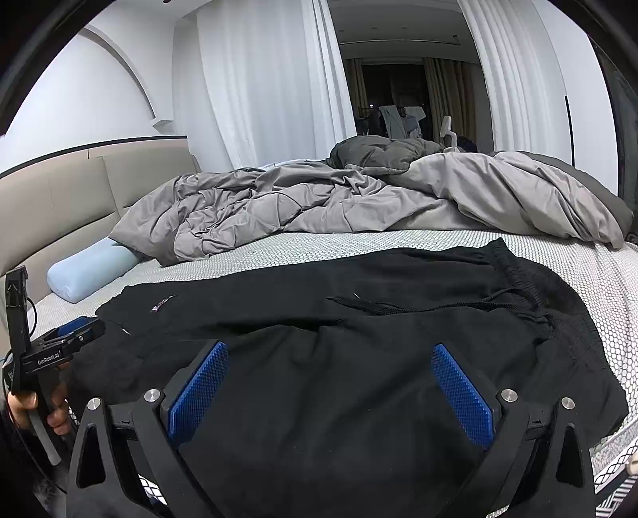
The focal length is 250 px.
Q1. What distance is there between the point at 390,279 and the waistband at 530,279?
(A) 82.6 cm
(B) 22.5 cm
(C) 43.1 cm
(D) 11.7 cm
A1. B

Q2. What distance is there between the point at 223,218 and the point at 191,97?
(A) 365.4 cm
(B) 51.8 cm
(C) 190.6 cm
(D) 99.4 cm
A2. C

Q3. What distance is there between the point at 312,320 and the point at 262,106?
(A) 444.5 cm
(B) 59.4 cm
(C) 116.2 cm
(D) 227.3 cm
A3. D

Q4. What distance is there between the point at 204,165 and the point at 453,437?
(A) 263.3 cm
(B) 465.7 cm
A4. A

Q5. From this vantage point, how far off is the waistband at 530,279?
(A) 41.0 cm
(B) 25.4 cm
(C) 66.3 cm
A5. B

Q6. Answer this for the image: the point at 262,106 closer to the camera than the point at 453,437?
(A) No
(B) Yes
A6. A

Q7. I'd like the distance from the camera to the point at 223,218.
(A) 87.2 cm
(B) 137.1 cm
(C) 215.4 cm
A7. A

